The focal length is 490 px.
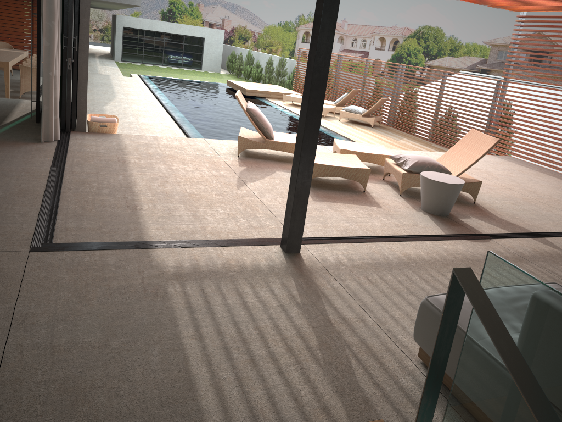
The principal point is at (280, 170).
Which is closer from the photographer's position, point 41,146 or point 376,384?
point 376,384

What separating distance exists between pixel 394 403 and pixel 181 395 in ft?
3.25

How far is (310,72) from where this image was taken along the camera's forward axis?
135 inches

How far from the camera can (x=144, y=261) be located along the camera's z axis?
3318mm

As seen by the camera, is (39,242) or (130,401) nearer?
(130,401)

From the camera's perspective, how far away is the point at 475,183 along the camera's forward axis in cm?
588

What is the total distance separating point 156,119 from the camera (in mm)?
9984

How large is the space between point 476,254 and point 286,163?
2.98 metres

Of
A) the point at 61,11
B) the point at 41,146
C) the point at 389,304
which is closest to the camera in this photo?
the point at 389,304

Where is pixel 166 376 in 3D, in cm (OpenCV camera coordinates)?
(-53, 96, 226)

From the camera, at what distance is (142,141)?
6.71 m

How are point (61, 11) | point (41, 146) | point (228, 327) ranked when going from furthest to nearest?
point (61, 11)
point (41, 146)
point (228, 327)

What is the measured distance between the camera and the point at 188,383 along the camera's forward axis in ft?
7.34

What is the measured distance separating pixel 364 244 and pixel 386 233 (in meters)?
0.47

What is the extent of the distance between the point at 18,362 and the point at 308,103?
2311mm

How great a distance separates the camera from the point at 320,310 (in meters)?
3.01

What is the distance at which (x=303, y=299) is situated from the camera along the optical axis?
3111 mm

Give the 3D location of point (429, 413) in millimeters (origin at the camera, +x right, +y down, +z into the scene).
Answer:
(495, 811, 1619)

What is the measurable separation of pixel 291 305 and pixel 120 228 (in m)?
1.60

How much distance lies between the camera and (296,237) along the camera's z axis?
3.75 m

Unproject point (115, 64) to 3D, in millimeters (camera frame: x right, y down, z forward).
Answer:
(-9439, -6021, 27665)

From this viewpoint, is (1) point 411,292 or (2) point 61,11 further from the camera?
(2) point 61,11

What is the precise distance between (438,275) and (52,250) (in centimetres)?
282
